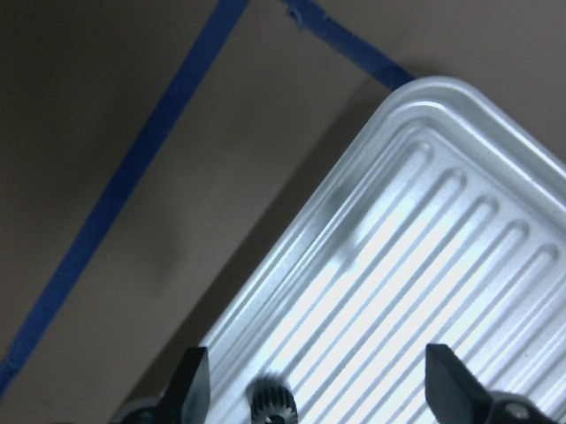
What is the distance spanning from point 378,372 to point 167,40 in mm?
178

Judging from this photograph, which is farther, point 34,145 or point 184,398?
point 34,145

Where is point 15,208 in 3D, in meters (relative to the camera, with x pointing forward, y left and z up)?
(0.175, 0.115, 0.001)

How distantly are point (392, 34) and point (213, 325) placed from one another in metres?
0.149

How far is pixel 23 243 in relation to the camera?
0.178 metres

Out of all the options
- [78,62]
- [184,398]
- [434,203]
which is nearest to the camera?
[184,398]

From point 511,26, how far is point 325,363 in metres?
0.172

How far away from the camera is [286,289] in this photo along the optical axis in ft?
0.619

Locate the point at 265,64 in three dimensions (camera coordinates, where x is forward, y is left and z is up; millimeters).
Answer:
(170, 8, 61)

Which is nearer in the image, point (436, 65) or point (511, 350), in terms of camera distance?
point (436, 65)

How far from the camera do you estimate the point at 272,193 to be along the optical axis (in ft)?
0.594

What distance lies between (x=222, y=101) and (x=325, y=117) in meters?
0.044

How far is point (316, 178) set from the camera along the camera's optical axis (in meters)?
0.181

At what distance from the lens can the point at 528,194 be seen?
187 mm

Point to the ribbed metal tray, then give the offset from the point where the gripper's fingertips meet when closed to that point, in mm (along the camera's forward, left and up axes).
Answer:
[354,176], offset (19, -18, 73)

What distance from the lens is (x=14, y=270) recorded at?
181 millimetres

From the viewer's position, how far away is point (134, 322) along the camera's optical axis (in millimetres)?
189

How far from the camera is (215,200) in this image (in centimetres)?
18.0
